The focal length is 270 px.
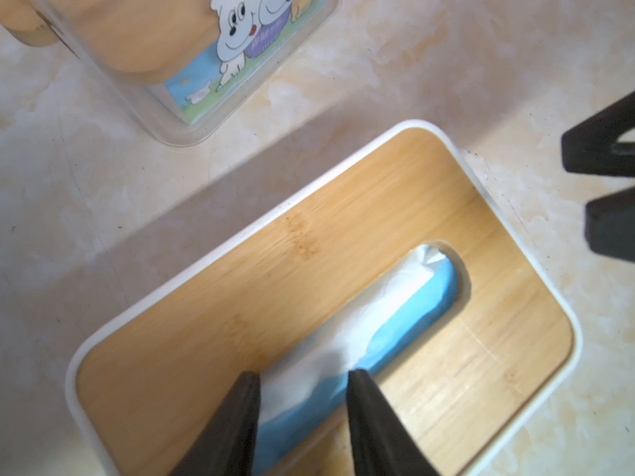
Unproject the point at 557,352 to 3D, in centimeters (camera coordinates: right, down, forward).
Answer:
(10.0, 4.5, 11.8)

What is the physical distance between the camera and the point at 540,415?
18.3cm

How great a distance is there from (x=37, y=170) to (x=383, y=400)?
22.0 centimetres

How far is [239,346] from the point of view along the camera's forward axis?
0.320ft

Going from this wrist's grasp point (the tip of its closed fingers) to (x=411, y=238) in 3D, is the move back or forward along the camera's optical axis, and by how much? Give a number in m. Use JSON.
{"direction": "forward", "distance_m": 0.020}

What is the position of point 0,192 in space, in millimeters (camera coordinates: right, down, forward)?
(-189, -26, 147)

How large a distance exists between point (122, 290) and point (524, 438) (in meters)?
0.263

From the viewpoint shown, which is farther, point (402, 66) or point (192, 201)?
point (402, 66)

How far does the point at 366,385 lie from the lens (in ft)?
0.280

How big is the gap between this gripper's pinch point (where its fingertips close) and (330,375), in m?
0.013

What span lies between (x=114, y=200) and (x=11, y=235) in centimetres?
5.9

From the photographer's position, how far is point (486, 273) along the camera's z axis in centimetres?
11.8

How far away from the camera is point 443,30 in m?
0.215

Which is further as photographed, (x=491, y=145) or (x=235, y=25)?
(x=491, y=145)

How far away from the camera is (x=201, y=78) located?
136 millimetres

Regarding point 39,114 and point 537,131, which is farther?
point 537,131

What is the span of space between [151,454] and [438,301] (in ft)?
0.390

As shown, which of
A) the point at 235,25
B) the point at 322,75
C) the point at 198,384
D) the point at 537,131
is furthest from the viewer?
the point at 537,131

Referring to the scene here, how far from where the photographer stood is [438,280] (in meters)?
0.116

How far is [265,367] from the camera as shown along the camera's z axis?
98 millimetres

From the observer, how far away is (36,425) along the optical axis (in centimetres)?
13.5

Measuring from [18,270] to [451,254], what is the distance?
23.1 cm

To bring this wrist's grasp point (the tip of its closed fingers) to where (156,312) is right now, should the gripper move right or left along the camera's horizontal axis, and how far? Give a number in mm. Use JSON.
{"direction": "left", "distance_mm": 52}

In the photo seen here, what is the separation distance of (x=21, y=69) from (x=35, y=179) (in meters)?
0.071

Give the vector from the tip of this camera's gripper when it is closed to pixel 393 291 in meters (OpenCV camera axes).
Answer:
(0.037, -0.029, 0.016)

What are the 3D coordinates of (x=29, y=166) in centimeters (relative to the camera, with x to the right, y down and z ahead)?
(-17.6, -4.1, 15.1)

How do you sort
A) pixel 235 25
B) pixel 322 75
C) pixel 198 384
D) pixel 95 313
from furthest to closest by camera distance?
pixel 322 75 > pixel 95 313 > pixel 235 25 > pixel 198 384
